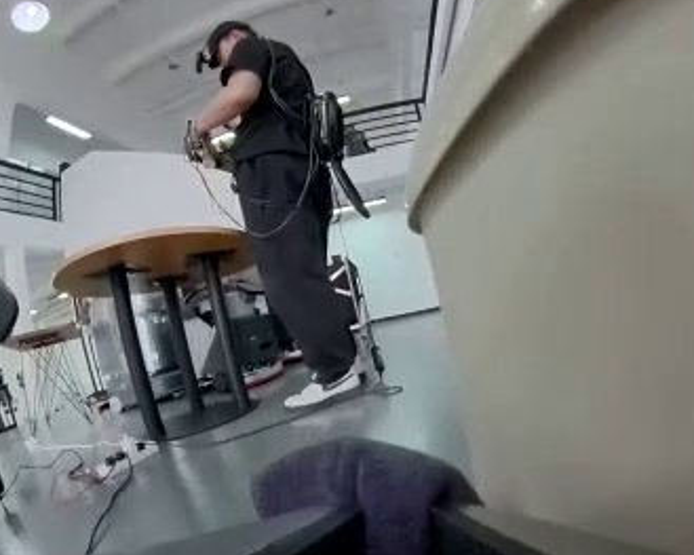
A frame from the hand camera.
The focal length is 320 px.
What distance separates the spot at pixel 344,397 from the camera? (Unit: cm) 122
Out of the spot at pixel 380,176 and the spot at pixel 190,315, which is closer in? spot at pixel 190,315
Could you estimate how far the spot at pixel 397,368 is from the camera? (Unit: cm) 159
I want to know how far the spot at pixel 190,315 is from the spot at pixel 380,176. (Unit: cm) 396
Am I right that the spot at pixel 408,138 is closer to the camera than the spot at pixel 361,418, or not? Nope
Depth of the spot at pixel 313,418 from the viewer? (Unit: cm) 104
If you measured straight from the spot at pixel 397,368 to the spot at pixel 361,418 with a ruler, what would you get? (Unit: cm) 69
